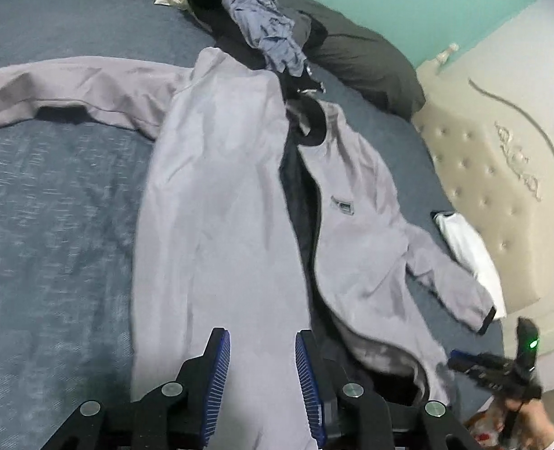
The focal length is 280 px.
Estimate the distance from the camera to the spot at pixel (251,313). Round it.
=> 24 cm
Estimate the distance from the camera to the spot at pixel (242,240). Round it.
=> 28 cm
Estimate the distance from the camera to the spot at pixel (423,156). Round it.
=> 109 cm
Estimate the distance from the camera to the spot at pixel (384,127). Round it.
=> 98 cm
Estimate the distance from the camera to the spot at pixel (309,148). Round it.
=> 46 cm
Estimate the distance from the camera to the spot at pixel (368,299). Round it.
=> 36 cm
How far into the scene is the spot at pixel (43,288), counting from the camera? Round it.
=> 15 cm
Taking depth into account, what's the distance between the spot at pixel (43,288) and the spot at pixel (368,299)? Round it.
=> 37 cm
